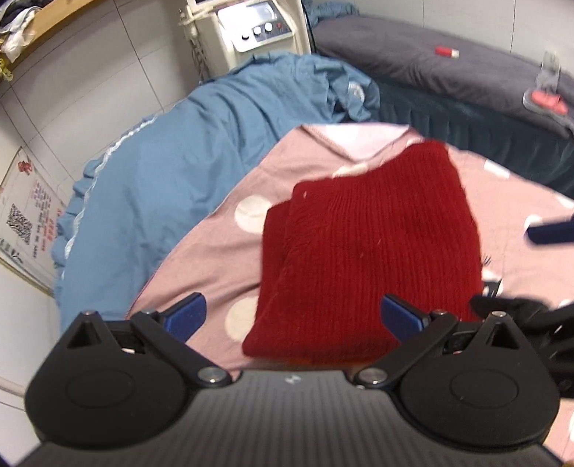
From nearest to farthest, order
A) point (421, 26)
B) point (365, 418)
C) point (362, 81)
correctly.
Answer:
point (365, 418) → point (362, 81) → point (421, 26)

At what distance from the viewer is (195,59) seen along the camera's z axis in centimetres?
98.2

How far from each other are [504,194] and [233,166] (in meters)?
0.537

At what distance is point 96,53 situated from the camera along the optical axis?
846 millimetres

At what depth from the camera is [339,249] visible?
0.309 metres

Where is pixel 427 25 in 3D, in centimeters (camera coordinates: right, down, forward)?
(87.6, -130.7, 118.8)

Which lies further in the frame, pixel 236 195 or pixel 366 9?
pixel 366 9

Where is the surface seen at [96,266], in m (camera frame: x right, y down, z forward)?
(-0.312, 0.055, 0.370)

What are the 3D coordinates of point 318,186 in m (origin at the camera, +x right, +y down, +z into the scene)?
(0.042, -0.064, 0.369)

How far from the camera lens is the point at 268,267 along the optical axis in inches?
14.63

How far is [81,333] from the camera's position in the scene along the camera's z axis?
7.1 centimetres

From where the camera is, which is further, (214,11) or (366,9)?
(366,9)

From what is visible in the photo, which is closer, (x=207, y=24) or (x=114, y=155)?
(x=114, y=155)

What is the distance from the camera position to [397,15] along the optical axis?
1296 millimetres

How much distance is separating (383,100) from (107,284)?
1228 millimetres

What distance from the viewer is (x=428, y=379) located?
5.4 centimetres

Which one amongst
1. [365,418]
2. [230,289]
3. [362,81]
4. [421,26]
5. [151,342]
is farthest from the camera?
[421,26]

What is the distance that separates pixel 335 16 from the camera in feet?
4.839

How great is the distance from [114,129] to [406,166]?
1.414 metres

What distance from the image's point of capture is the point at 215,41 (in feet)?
2.621

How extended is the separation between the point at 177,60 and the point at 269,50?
1.898 feet

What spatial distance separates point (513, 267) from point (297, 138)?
1.608 feet

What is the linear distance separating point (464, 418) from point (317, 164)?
1.688 feet
